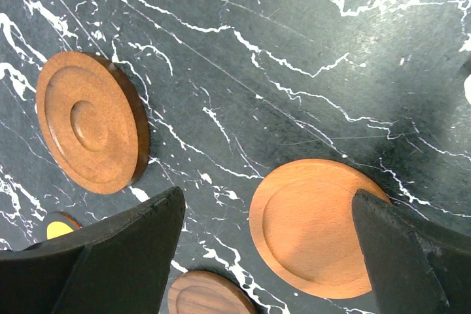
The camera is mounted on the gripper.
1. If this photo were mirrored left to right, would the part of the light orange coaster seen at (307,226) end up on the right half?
No.
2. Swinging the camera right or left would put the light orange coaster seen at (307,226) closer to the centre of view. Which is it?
Right.
